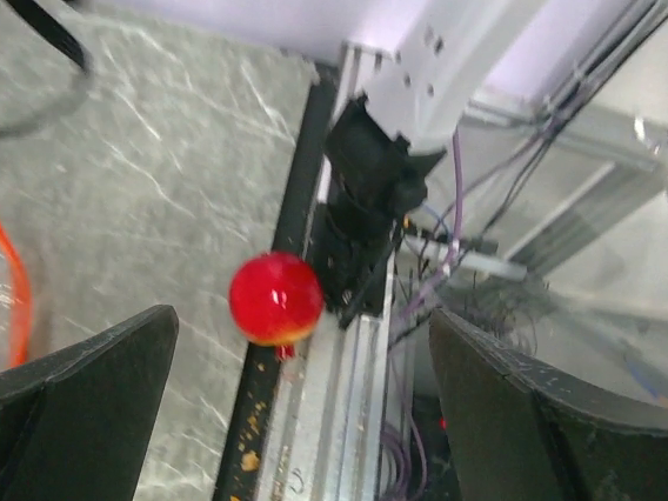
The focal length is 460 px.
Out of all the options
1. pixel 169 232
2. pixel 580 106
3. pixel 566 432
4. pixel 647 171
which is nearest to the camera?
pixel 566 432

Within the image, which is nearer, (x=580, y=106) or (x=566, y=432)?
(x=566, y=432)

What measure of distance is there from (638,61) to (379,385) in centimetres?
59.7

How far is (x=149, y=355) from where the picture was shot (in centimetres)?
12.5

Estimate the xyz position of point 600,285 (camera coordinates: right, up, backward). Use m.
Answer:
(0.543, -0.071, -0.948)

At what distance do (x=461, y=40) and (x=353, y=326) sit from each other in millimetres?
246

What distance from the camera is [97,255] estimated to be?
39.3cm

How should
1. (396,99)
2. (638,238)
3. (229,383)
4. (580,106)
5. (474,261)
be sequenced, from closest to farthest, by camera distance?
(396,99) < (229,383) < (580,106) < (638,238) < (474,261)

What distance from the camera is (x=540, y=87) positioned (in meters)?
0.65

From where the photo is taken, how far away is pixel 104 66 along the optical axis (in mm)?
508

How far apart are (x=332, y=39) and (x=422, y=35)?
366mm

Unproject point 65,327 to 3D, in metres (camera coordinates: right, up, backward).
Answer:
(-0.214, -0.061, -0.356)

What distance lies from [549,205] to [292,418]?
69.8 cm

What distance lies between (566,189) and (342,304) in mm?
590

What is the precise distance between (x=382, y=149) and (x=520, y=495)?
0.902ft

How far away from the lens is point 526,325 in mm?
1013

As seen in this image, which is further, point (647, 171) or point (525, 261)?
point (525, 261)

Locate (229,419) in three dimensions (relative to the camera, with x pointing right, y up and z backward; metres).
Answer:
(-0.081, -0.132, -0.352)

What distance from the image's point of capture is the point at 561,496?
7.3 cm

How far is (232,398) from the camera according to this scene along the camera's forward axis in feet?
1.18

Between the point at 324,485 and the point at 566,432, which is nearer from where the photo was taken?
the point at 566,432

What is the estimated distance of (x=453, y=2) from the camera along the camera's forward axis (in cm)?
28.0

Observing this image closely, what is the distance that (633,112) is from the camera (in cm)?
72.6
